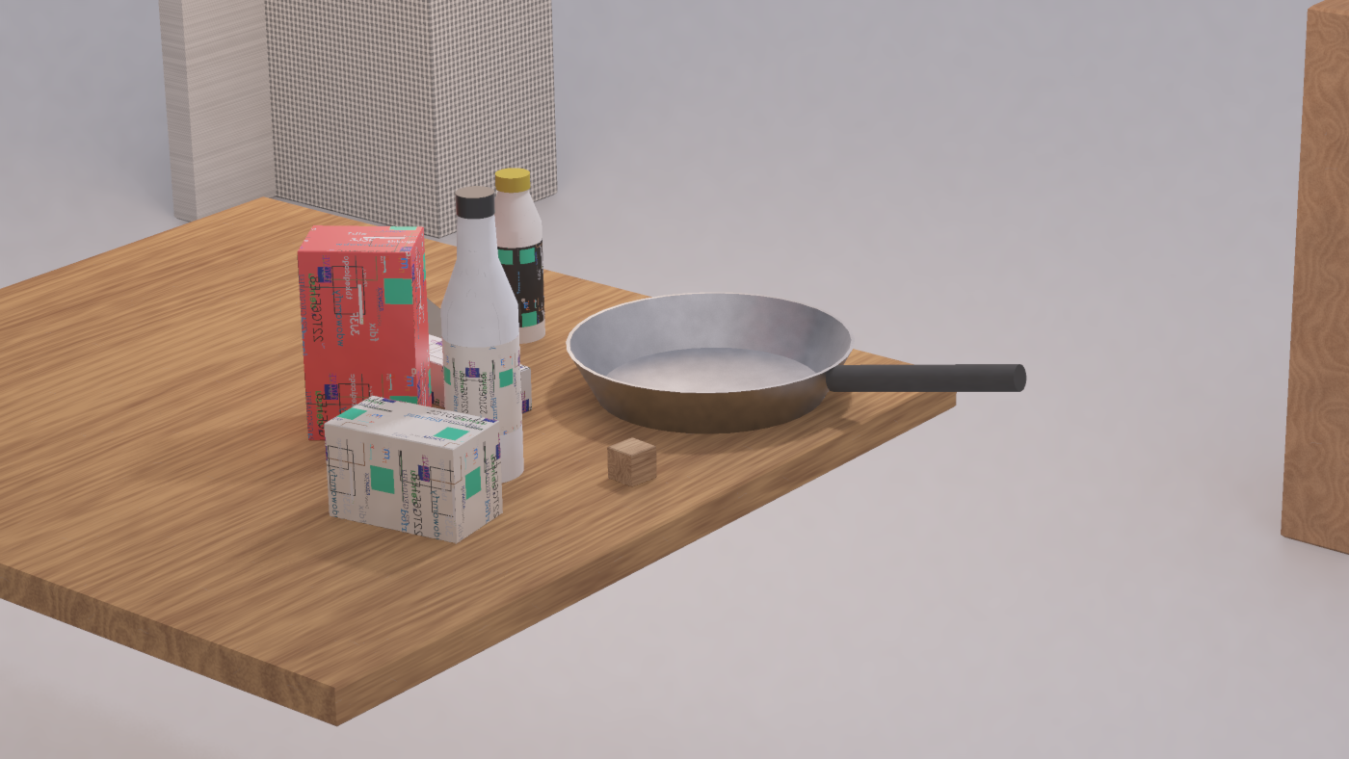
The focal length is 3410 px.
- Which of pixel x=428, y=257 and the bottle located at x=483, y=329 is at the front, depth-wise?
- the bottle located at x=483, y=329
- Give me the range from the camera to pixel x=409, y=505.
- roughly 2.57 m
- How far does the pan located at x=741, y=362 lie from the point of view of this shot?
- roughly 2.90 m
